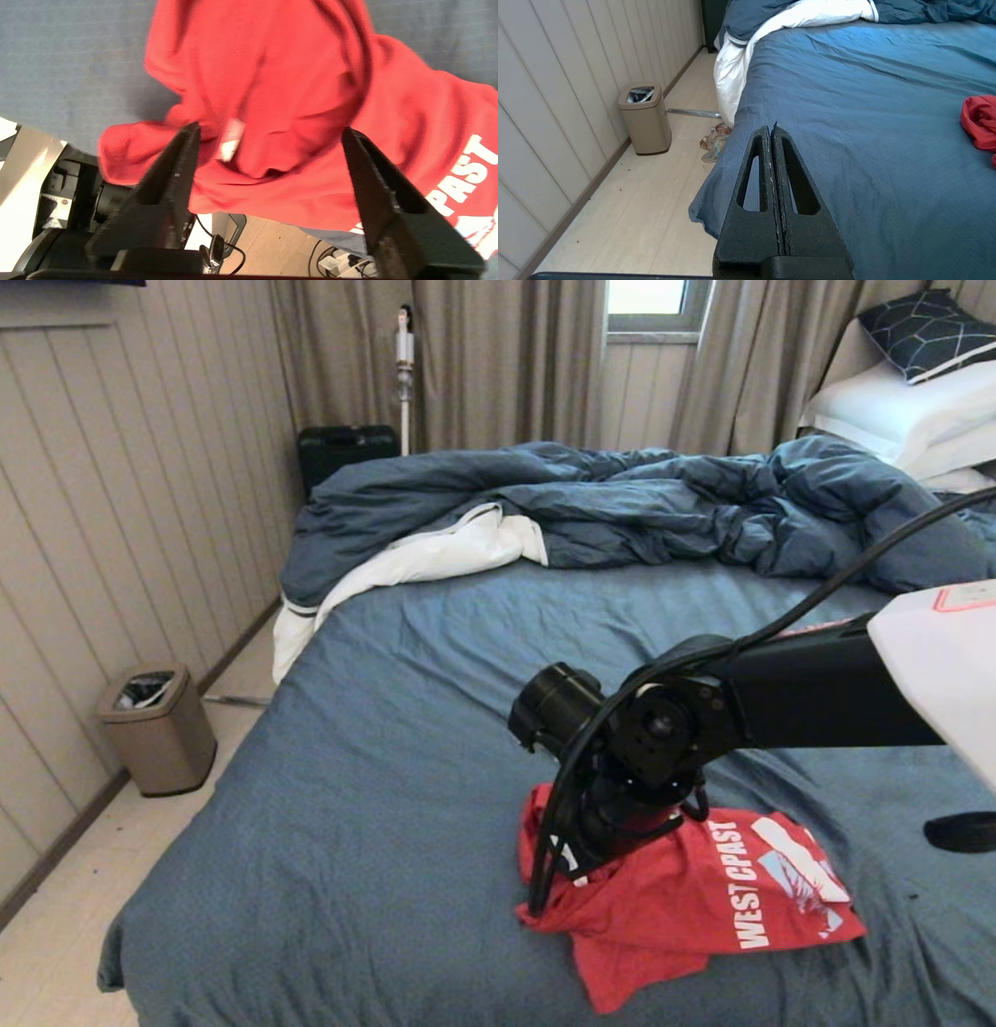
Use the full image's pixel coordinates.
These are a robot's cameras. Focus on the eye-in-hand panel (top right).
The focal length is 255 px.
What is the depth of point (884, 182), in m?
0.36
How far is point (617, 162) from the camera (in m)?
1.01
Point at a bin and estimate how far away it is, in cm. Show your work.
Position in the image: (646, 120)
Endpoints: (635, 83), (658, 153)
Apparent size = √((658 - 635)² + (153 - 83)²) = 74 px
Actual size ≈ 30.5 cm
Depth = focal length × actual size / apparent size = 255 × 30.5 / 74 = 105.1 cm
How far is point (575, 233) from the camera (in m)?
0.78
